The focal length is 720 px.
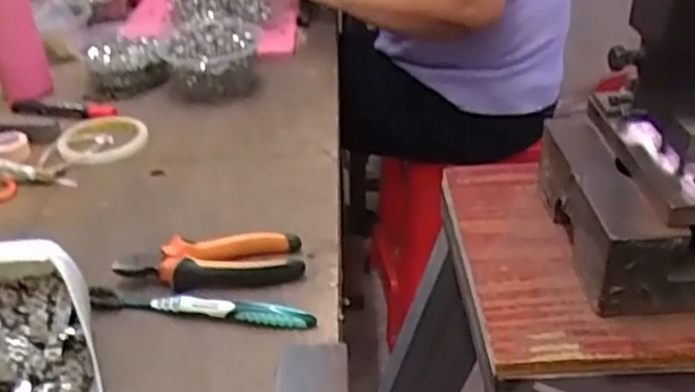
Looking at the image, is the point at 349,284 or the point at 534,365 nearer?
the point at 534,365

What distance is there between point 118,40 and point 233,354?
0.560 metres

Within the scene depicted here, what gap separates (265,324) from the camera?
0.547 metres

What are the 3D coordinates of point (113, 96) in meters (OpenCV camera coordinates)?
(-0.302, -0.128, 0.925)

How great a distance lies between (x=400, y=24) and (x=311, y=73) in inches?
7.99

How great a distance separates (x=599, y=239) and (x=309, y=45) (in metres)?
0.613

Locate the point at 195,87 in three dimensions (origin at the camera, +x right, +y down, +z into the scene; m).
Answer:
(-0.189, -0.134, 0.892)

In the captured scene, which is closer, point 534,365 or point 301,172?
point 534,365

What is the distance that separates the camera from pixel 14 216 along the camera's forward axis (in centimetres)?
69.3

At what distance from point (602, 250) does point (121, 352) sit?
381 mm

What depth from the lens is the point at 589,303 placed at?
602 mm

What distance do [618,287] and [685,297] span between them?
2.25 inches

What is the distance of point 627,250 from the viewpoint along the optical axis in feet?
1.840

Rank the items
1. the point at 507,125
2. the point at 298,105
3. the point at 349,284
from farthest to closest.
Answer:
the point at 349,284
the point at 507,125
the point at 298,105

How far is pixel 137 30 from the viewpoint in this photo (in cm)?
111.2

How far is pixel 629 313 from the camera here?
59.0cm

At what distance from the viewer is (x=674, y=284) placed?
1.887 feet

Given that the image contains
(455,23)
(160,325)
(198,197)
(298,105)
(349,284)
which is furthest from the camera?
(349,284)

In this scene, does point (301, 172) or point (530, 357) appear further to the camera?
point (301, 172)

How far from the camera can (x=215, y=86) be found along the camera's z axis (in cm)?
89.1

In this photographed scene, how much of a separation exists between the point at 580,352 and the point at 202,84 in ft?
1.817

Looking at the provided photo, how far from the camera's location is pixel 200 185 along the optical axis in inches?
29.27

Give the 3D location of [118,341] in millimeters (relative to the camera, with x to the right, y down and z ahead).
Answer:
(-173, 110, 542)
